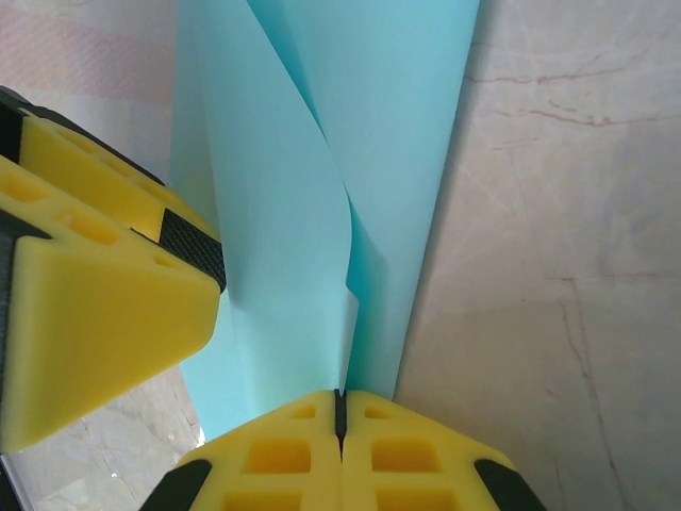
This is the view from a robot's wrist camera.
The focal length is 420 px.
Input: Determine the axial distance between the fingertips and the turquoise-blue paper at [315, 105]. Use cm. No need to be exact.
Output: 3 centimetres
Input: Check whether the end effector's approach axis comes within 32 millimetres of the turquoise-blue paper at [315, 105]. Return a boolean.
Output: false
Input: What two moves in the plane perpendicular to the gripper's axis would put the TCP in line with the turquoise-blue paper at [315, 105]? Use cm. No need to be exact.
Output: left by 1 centimetre, up by 6 centimetres
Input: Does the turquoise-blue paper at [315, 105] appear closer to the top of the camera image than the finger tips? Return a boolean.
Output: true
